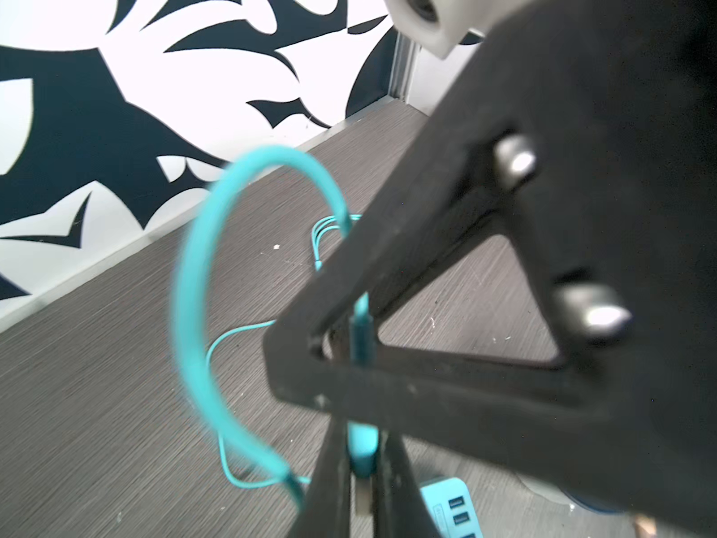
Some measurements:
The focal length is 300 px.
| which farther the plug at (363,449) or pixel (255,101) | pixel (255,101) |
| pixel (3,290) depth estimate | 31 cm |
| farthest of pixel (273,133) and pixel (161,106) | pixel (273,133) |
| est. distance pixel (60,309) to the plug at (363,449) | 40 cm |
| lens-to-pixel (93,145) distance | 30 cm |
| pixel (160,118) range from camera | 33 cm |
